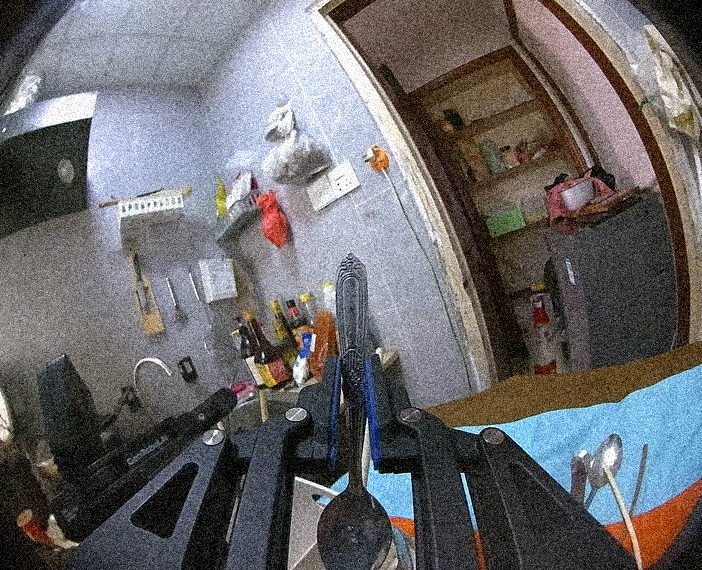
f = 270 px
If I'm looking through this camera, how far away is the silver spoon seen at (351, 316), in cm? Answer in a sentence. In camera coordinates, the silver spoon seen at (351, 316) has a depth of 12.9 cm.
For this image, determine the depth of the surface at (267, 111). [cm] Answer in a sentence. The range from the camera to the surface at (267, 111) is 79.0 cm.
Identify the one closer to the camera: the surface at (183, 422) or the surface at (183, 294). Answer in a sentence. Of the surface at (183, 422) and the surface at (183, 294), the lower depth value goes to the surface at (183, 422).
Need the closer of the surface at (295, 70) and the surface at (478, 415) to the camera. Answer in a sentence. Of the surface at (295, 70) and the surface at (478, 415), nearest the camera position is the surface at (478, 415).
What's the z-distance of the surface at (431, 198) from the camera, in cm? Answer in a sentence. From the viewpoint of this photo, the surface at (431, 198) is 60.2 cm away.
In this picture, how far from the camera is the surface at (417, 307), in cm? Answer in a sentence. Relative to the camera, the surface at (417, 307) sits at a depth of 68.8 cm.
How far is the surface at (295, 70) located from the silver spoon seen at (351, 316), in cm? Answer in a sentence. The segment joining the surface at (295, 70) and the silver spoon seen at (351, 316) has a length of 96.2 cm.
